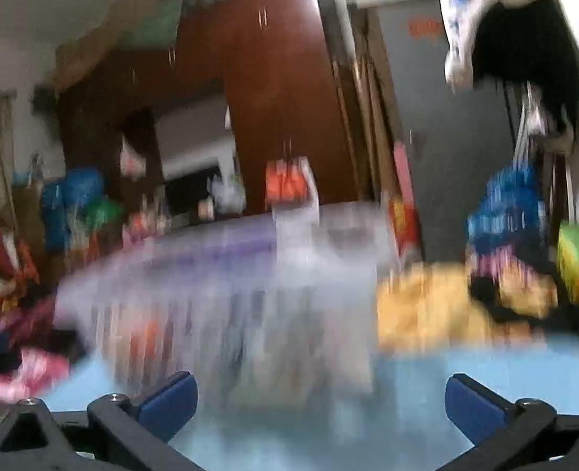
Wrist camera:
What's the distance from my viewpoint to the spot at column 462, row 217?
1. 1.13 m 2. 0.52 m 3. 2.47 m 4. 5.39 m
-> 3.
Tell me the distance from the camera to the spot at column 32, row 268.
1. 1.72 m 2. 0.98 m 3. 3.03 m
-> 3.
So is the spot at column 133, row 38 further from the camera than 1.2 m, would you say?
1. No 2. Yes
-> 2.
